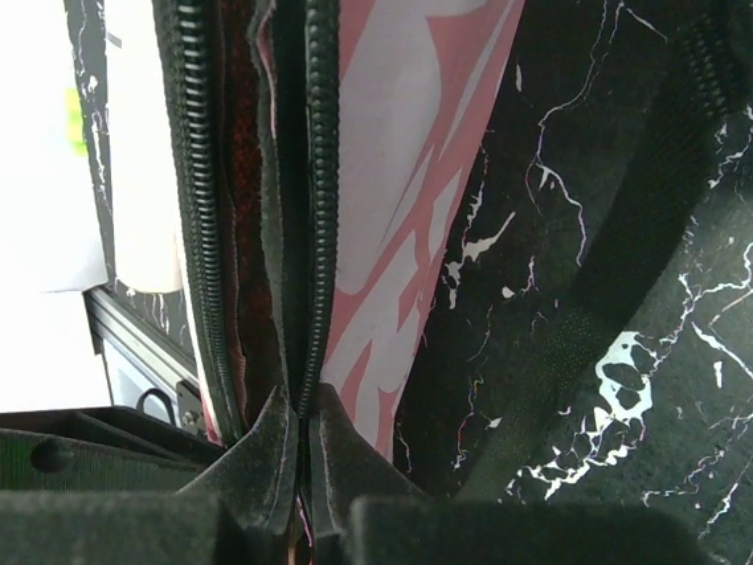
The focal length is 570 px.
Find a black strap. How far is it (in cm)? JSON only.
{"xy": [707, 84], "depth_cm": 18.9}
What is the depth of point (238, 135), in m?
0.094
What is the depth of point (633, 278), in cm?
22.8
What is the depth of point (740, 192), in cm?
19.2
